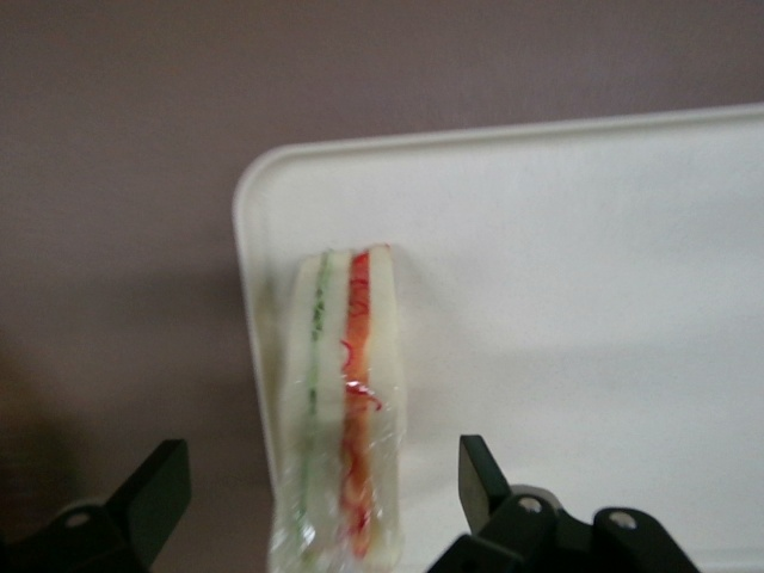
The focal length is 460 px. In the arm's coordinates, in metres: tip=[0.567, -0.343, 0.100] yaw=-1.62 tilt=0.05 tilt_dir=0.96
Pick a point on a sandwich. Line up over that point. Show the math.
Sandwich: pixel (339, 419)
Spot straight below the gripper: (358, 409)
Gap right in the image ≈ -0.009 m
Gap up in the image ≈ -0.003 m
Image right, in the arm's axes = (cos(yaw), sin(yaw)) = (cos(-1.62), sin(-1.62)) = (-0.049, -0.999)
Image up, in the arm's axes = (-sin(yaw), cos(yaw)) = (0.999, -0.049)
Move = gap right · image right + gap up · image up = -0.009 · (-0.049, -0.999) + (-0.003) · (0.999, -0.049) = (-0.003, 0.009) m
Target = tip + move = (0.567, -0.343) + (-0.003, 0.009) = (0.564, -0.334) m
Length of the move = √((-0.003)² + 0.009²) = 0.009 m
Lined up already (within 0.02 m)? 0.009 < 0.02, so yes
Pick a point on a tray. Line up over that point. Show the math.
Tray: pixel (573, 309)
Spot straight below the gripper: (358, 409)
Gap right in the image ≈ 0.112 m
Gap up in the image ≈ 0.030 m
Image right, in the arm's axes = (cos(yaw), sin(yaw)) = (cos(-1.62), sin(-1.62)) = (-0.049, -0.999)
Image up, in the arm's axes = (-sin(yaw), cos(yaw)) = (0.999, -0.049)
Move = gap right · image right + gap up · image up = 0.112 · (-0.049, -0.999) + 0.030 · (0.999, -0.049) = (0.024, -0.113) m
Target = tip + move = (0.567, -0.343) + (0.024, -0.113) = (0.591, -0.456) m
Length of the move = √(0.024² + (-0.113)²) = 0.116 m
Lined up already (within 0.02 m)? 0.116 ≥ 0.02, so no
